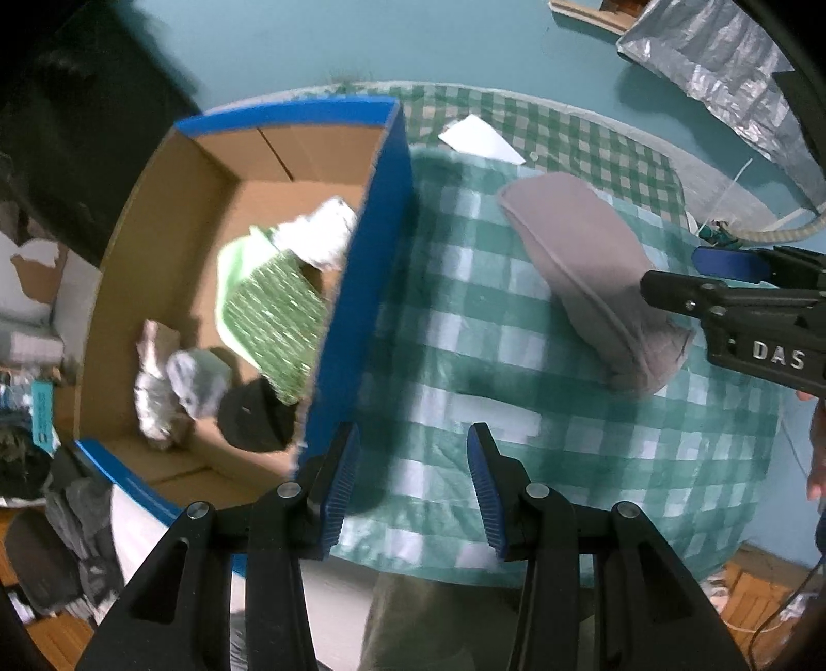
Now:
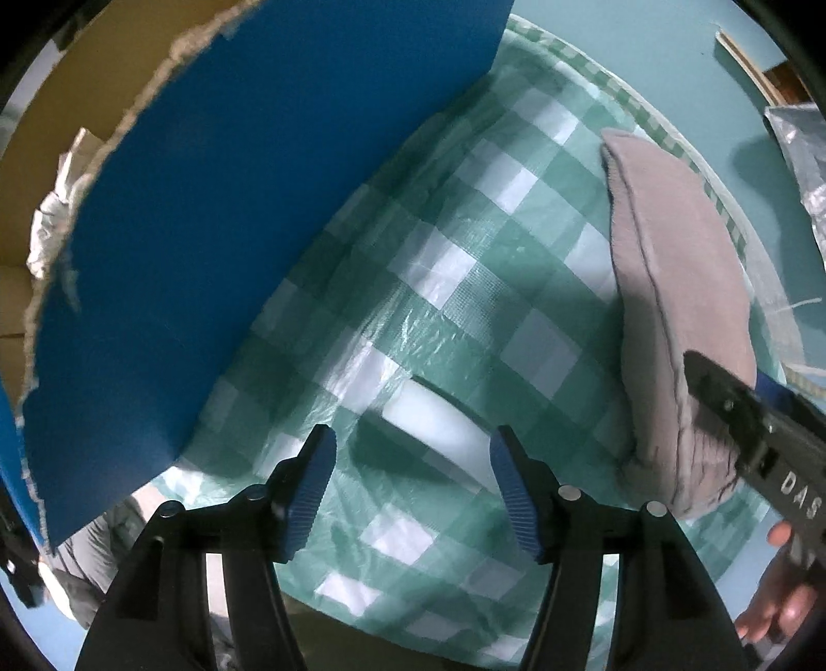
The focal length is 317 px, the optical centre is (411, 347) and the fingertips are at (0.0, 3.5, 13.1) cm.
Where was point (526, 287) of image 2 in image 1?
[496, 316]
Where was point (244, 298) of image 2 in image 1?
[351, 391]
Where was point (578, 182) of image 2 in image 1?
[497, 236]
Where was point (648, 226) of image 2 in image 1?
[546, 243]
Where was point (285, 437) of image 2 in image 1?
[402, 461]
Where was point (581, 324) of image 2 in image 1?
[537, 320]
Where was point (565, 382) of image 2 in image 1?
[544, 356]
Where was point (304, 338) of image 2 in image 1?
[390, 399]
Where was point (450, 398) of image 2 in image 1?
[483, 394]
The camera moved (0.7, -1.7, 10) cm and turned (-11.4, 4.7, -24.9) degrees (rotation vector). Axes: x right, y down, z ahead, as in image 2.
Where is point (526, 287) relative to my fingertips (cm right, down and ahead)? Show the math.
In image 1: (496, 316)
Lens distortion: too large to triangulate
Estimated depth ≈ 13.7 cm
Right of the camera ≈ 5.3 cm
Down from the camera ≈ -2.7 cm
Offset = (right, down, depth) - fingertips = (5.3, -2.7, 13.7) - (0.0, 3.5, 13.1) = (5.3, -6.2, 0.6) cm
Would the fingertips close on that exact spot? no
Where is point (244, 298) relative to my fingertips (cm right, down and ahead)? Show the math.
In image 1: (351, 391)
Lens distortion: too large to triangulate
Estimated depth ≈ 11.1 cm
Right of the camera ≈ -6.5 cm
Down from the camera ≈ -1.9 cm
Offset = (right, down, depth) - fingertips = (-6.5, -1.9, 11.1) - (0.0, 3.5, 13.1) = (-6.5, -5.4, -2.0) cm
Would the fingertips close on that exact spot? no
